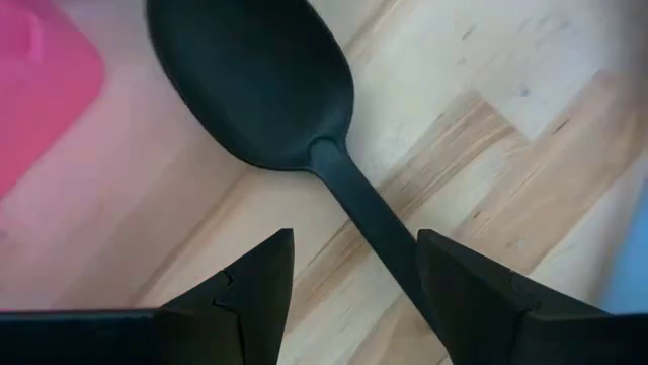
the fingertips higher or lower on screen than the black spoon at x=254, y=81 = lower
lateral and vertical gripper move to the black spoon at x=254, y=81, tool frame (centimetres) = 4.1 left, then 4.9 up
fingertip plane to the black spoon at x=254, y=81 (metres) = 0.048
